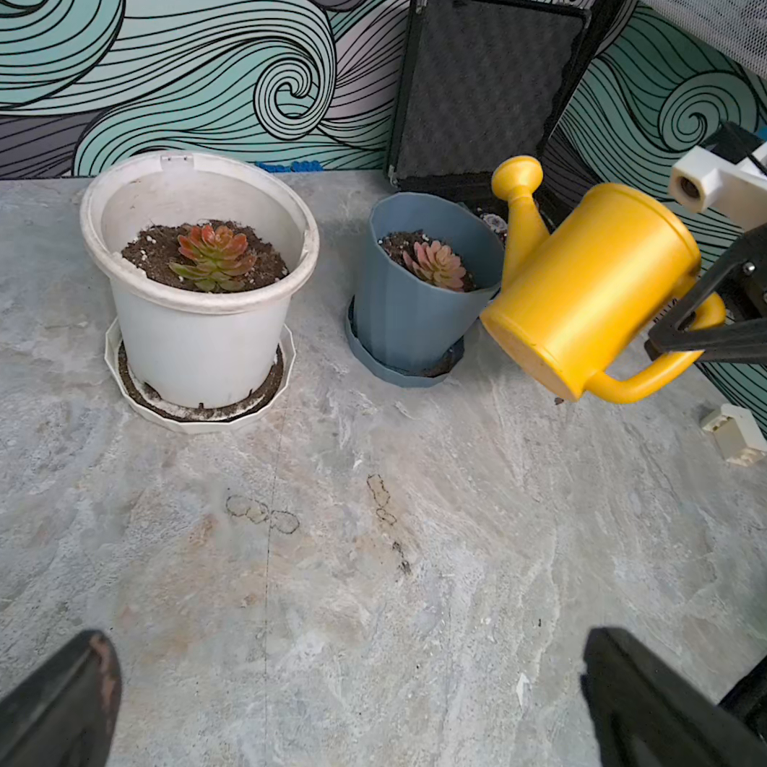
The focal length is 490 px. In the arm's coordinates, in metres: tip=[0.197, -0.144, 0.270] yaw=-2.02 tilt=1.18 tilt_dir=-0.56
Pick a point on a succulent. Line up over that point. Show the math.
Succulent: pixel (223, 256)
Spot straight below the gripper: (238, 758)
Gap right in the image ≈ -0.063 m
Gap up in the image ≈ 0.292 m
Image right, in the arm's axes = (cos(yaw), sin(yaw)) = (cos(-2.02), sin(-2.02)) = (-0.434, -0.901)
Image up, in the arm's axes = (-sin(yaw), cos(yaw)) = (0.901, -0.434)
Move = gap right · image right + gap up · image up = -0.063 · (-0.434, -0.901) + 0.292 · (0.901, -0.434) = (0.290, -0.070) m
Goal = tip + move = (0.197, -0.144) + (0.290, -0.070) = (0.487, -0.214) m
Length of the move = √(0.290² + (-0.070)²) = 0.298 m
Lined up to begin with (within 0.02 m)? 0.298 ≥ 0.02, so no
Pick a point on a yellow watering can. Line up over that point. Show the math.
Yellow watering can: pixel (588, 283)
Spot straight below the gripper: (238, 758)
Gap right in the image ≈ 0.180 m
Gap up in the image ≈ 0.229 m
Image right, in the arm's axes = (cos(yaw), sin(yaw)) = (cos(-2.02), sin(-2.02)) = (-0.434, -0.901)
Image up, in the arm's axes = (-sin(yaw), cos(yaw)) = (0.901, -0.434)
Move = gap right · image right + gap up · image up = 0.180 · (-0.434, -0.901) + 0.229 · (0.901, -0.434) = (0.128, -0.262) m
Goal = tip + move = (0.197, -0.144) + (0.128, -0.262) = (0.325, -0.406) m
Length of the move = √(0.128² + (-0.262)²) = 0.292 m
Lined up to begin with (within 0.02 m)? 0.292 ≥ 0.02, so no
